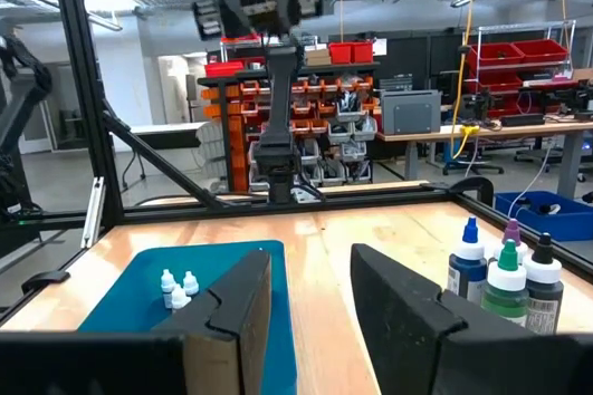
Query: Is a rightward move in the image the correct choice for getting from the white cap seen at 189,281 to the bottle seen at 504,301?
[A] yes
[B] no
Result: A
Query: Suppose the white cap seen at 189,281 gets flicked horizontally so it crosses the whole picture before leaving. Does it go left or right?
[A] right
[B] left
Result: A
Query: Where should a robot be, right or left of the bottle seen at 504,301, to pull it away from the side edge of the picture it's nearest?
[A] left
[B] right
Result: A
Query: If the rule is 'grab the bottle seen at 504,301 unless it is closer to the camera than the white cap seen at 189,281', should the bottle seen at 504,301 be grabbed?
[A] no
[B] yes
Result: A
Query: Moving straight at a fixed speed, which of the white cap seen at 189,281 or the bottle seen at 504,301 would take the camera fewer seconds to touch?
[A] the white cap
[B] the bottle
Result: B
